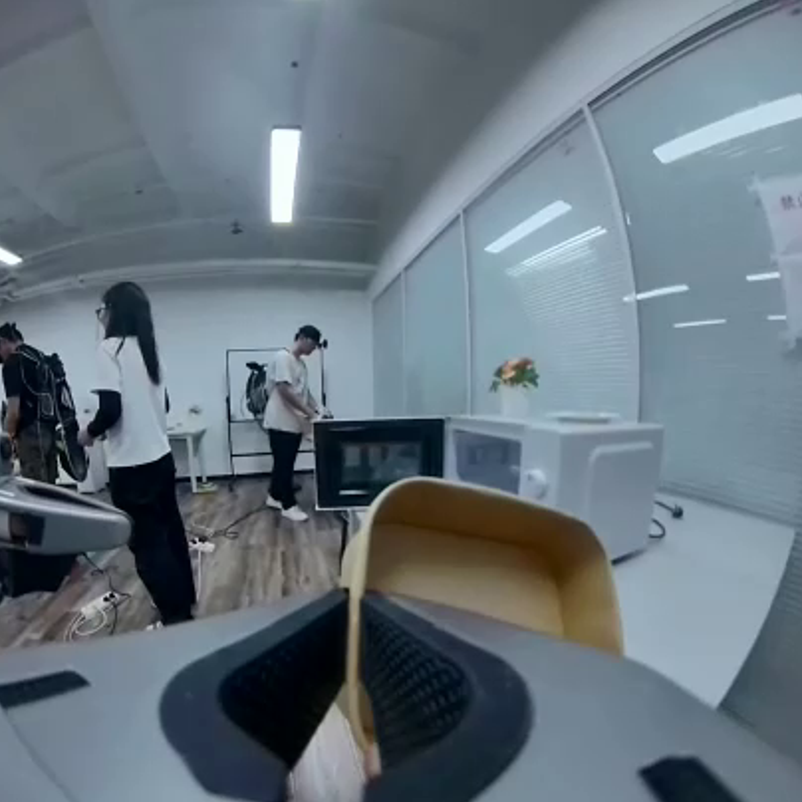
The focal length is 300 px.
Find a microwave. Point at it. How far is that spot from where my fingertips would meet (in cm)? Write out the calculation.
Where the fingertips would meet: at (343, 580), depth ≈ 10.7 cm
Microwave: at (360, 457), depth ≈ 79.4 cm
Ahead = object depth − fingertip depth = 79.4 − 10.7 = 68.7 cm
Right of the fingertips ≈ 0.2 cm
Down from the fingertips ≈ -0.5 cm
Total distance = √(ahead² + right² + down²) = √(68.7² + 0.2² + (-0.5)²) = 68.7 cm
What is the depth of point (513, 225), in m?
1.359
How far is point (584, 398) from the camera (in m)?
1.097
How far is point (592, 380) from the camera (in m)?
1.050
